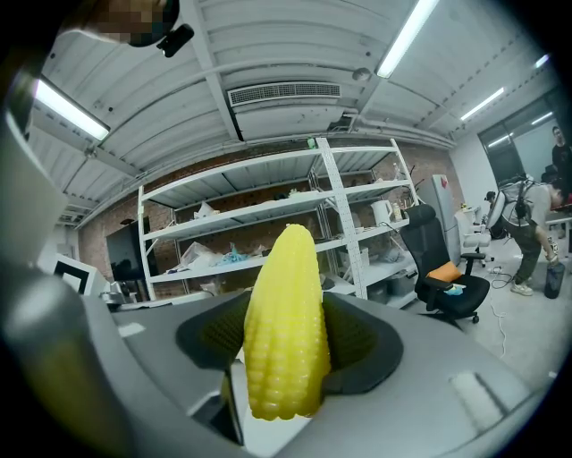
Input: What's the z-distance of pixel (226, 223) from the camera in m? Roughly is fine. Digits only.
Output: 1.3
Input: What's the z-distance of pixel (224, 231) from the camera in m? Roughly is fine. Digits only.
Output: 1.6
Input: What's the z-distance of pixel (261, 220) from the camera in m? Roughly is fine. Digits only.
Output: 1.6
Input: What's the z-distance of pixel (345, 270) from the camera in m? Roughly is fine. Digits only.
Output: 1.5
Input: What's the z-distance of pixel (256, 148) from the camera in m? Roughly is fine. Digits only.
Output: 1.8
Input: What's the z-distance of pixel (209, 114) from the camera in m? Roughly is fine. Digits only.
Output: 1.3
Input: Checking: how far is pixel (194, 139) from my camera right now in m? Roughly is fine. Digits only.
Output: 1.6
